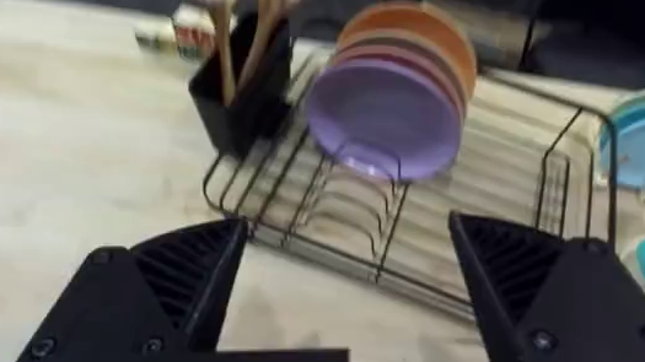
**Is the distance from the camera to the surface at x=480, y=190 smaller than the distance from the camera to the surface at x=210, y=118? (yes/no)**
no

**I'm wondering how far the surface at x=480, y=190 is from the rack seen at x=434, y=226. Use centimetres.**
9.0 cm

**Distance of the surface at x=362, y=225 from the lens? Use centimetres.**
54.1 cm

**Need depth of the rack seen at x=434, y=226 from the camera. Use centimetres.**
54.9 cm

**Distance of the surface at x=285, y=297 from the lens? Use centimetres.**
48.6 cm

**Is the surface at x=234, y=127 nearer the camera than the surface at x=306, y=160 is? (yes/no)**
yes

